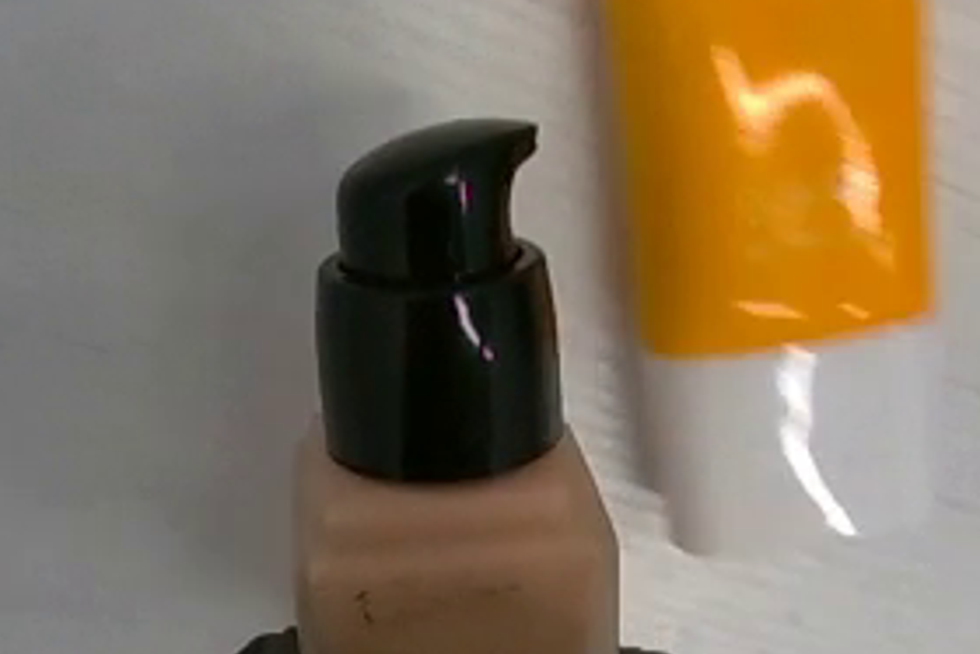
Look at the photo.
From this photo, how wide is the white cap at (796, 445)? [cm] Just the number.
3.6
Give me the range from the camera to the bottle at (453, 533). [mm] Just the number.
124
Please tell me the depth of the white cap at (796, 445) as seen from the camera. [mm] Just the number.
169
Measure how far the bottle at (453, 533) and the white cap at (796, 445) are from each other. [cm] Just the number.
6.1
